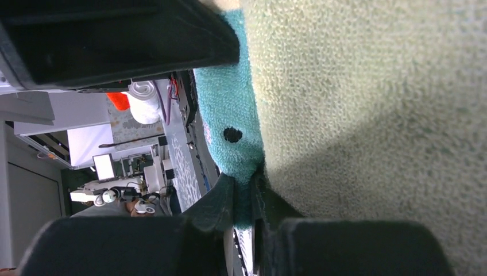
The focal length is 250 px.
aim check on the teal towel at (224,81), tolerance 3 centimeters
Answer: No.
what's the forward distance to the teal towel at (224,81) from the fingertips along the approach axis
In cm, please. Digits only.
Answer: 0.8
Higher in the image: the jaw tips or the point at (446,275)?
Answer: The jaw tips.
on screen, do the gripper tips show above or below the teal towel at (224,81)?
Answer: Below.
